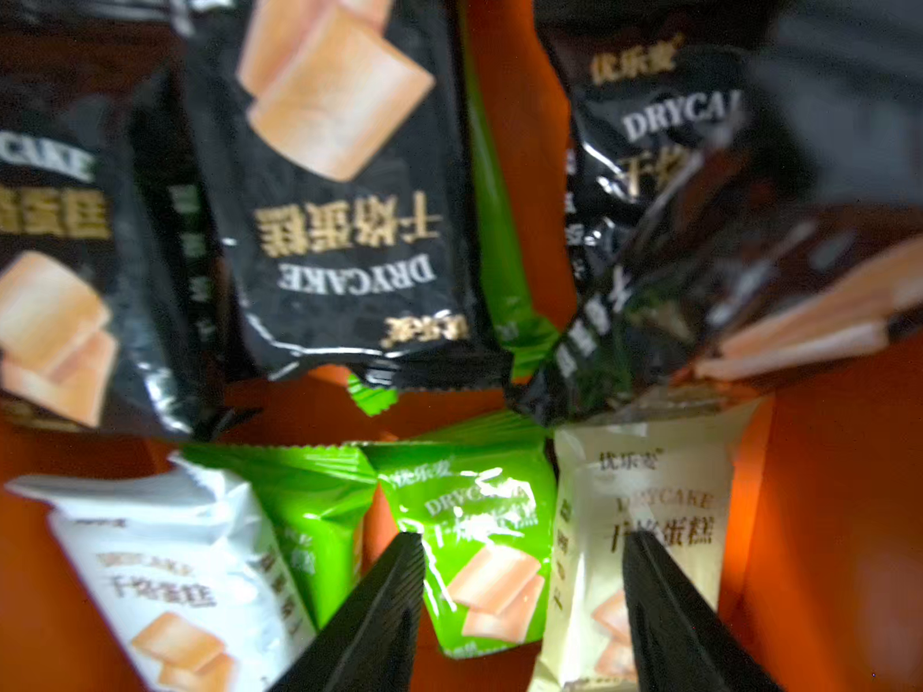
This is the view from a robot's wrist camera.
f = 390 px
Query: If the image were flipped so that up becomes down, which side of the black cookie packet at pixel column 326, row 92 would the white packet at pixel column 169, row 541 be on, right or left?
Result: Left.
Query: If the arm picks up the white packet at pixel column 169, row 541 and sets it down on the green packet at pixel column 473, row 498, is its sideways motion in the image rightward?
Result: Yes.
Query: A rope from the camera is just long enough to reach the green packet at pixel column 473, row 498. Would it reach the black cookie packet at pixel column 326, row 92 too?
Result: Yes.
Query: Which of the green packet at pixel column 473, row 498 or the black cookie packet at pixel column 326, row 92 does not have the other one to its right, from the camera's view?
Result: The green packet.
